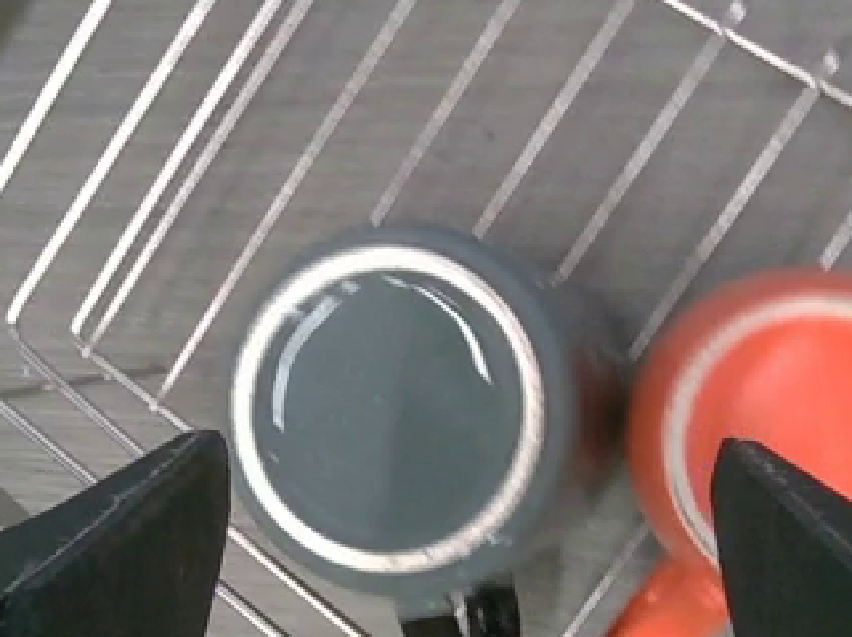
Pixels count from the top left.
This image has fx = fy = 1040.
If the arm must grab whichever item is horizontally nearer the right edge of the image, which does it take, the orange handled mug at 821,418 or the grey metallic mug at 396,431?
The orange handled mug.
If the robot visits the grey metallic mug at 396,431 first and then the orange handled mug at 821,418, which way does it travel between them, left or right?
Right.
